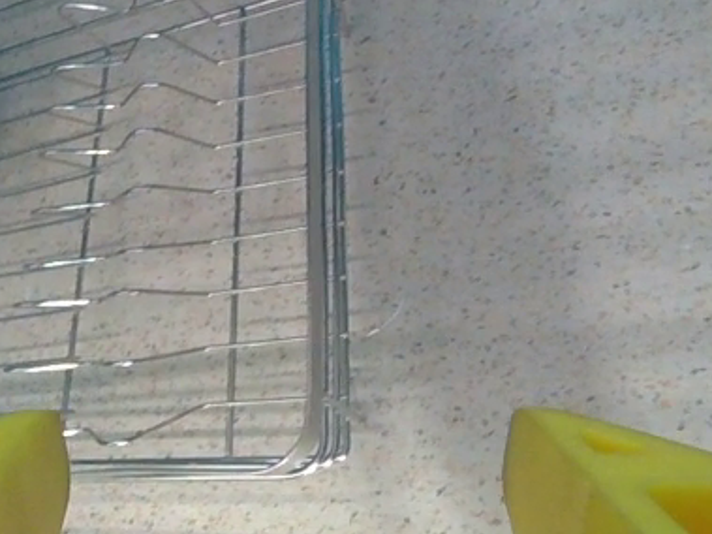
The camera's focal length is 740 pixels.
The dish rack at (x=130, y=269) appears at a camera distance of 18.6 inches.
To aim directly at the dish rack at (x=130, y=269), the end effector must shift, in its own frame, down.
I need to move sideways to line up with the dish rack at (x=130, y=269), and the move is 3.7 inches to the left.
